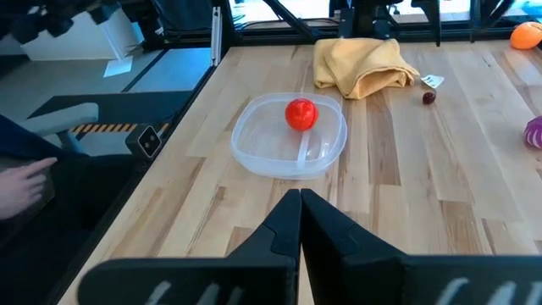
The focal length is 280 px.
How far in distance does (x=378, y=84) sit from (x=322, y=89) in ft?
0.374

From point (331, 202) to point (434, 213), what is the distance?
0.432 feet

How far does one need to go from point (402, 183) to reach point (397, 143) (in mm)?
84

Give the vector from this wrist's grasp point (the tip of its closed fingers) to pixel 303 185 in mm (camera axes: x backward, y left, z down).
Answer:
(-303, -31, 31)

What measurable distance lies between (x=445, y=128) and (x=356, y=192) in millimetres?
212

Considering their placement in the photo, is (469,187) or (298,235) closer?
(298,235)

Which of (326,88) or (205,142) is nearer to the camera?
(205,142)

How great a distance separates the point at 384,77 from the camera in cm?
54.3

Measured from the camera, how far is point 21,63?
2973mm

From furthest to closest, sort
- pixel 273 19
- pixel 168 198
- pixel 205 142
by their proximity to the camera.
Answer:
1. pixel 273 19
2. pixel 205 142
3. pixel 168 198

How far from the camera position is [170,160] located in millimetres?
481

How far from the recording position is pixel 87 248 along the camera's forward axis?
37.3cm

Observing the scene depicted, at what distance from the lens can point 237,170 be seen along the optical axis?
1.470ft

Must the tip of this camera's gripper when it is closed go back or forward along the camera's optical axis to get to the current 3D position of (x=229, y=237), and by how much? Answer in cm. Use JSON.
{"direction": "forward", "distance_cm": 25.5}

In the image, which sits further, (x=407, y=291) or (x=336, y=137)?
(x=336, y=137)

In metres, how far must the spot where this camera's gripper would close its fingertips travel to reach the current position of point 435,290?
0.074

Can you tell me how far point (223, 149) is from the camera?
486mm

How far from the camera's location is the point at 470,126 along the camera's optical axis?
1.515ft

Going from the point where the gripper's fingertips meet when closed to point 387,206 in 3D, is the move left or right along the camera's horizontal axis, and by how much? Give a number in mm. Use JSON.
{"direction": "right", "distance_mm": 141}

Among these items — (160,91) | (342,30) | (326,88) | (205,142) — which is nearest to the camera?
(205,142)

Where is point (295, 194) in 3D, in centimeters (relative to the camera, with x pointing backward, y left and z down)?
(-9.9, -0.7, 1.5)

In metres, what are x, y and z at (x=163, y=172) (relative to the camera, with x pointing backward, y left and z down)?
(-0.463, 0.188, 0.033)

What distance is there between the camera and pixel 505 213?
1.136 ft

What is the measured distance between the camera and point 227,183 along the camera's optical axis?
431 mm

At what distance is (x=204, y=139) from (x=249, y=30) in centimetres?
45.5

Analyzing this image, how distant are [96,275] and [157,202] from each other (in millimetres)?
417

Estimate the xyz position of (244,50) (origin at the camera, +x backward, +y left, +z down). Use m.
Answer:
(-0.762, 0.086, -0.285)
